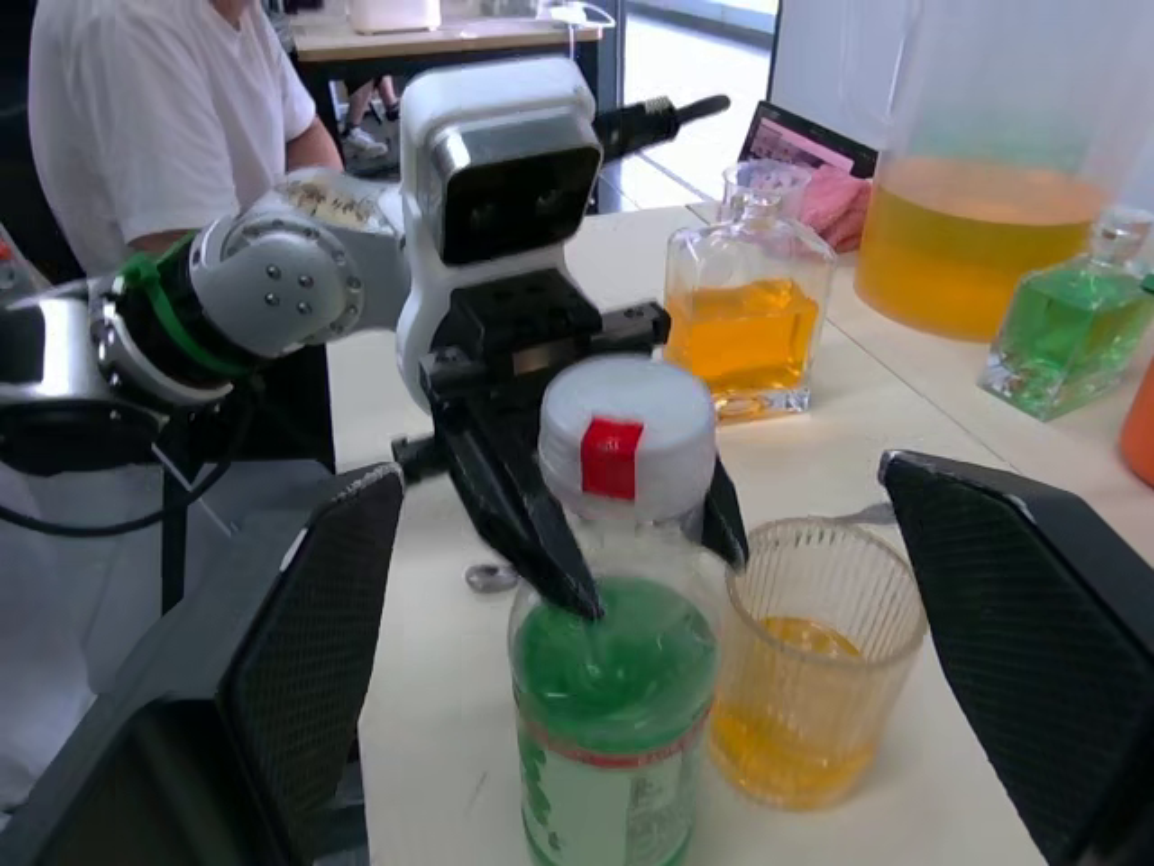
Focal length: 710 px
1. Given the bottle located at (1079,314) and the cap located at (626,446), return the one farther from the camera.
The bottle, I'd say.
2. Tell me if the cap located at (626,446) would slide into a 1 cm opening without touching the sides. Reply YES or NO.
NO
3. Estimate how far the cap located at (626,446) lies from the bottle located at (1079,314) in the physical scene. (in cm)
My estimate is 43.1 cm.
